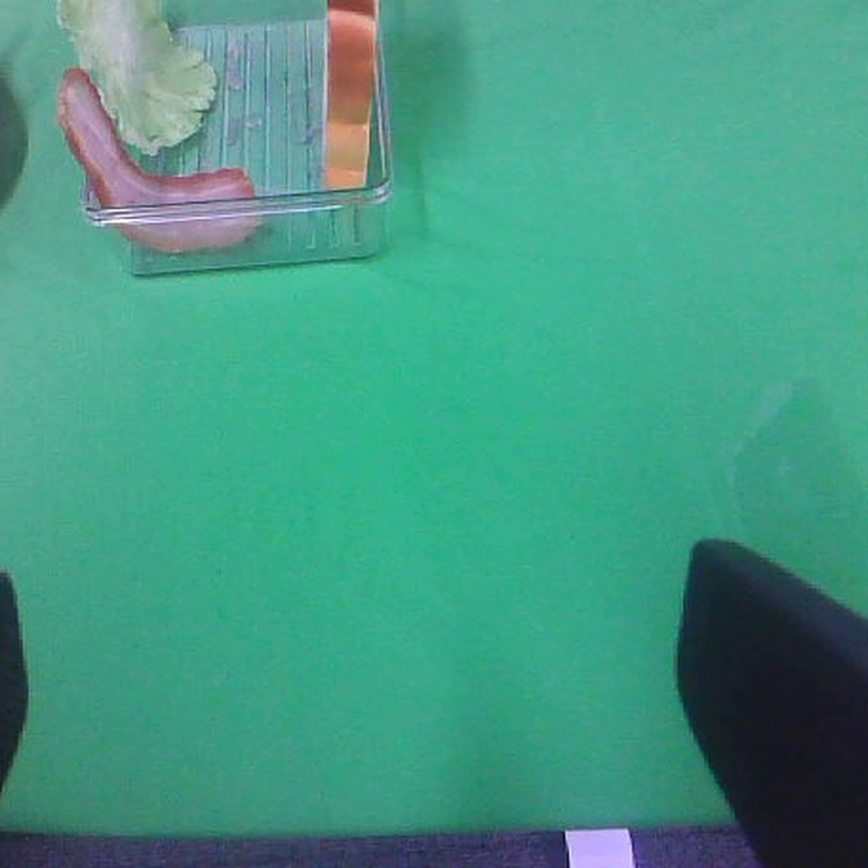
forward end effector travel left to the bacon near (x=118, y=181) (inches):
12.8
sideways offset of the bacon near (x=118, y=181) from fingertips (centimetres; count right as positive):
-8.8
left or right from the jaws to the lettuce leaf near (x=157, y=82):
left
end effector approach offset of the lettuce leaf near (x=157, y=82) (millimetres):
408
